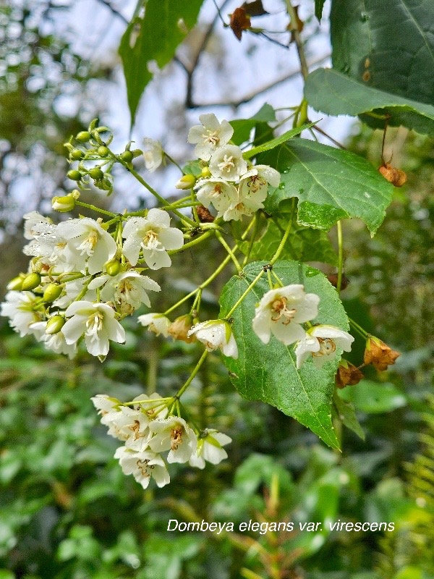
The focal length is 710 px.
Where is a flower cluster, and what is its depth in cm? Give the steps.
Position in the image: (157, 438)
Edges: (92, 400), (220, 461)
Size in the image = √((220 - 92)² + (461 - 400)²) = 142 px
True size ≈ 5.1 cm
Distance from the camera = focal length × true size / size in the image = 710 × 5.1 / 142 = 25.5 cm
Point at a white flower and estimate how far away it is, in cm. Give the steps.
Position in the image: (126, 289)
Edges: (88, 286), (160, 290)
Size in the image = √((160 - 88)² + (290 - 286)²) = 72 px
True size ≈ 2.4 cm
Distance from the camera = focal length × true size / size in the image = 710 × 2.4 / 72 = 23.7 cm
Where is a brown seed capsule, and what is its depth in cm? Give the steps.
Position in the image: (379, 354)
Edges: (366, 344), (393, 363)
Size in the image = √((393 - 366)² + (363 - 344)²) = 33 px
True size ≈ 1.2 cm
Distance from the camera = focal length × true size / size in the image = 710 × 1.2 / 33 = 25.8 cm
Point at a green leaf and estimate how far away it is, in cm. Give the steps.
Position in the image: (281, 358)
Edges: (257, 261), (331, 446)
Size in the image = √((331 - 257)² + (446 - 261)²) = 199 px
True size ≈ 6.4 cm
Distance from the camera = focal length × true size / size in the image = 710 × 6.4 / 199 = 22.8 cm
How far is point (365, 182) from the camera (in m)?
0.240
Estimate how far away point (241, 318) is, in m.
0.243
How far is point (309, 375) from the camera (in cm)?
22.3
